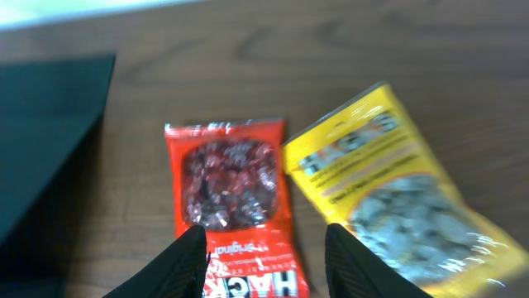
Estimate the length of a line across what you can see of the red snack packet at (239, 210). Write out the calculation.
Real span ≈ 9.4 cm
Edges: (175, 217), (289, 205)
Span in pixels = √((289 − 175)² + (217 − 205)²) = 115 px
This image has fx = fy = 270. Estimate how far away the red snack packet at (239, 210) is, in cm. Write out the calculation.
Depth = focal length × real span ÷ span in pixels = 270 × 9.4 ÷ 115 = 22.1 cm
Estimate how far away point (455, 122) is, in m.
0.241
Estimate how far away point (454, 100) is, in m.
0.248
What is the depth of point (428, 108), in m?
0.248
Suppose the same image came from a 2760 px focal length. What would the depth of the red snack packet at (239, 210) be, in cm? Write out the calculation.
Depth = focal length × real span ÷ span in pixels = 2760 × 9.4 ÷ 115 = 225.6 cm
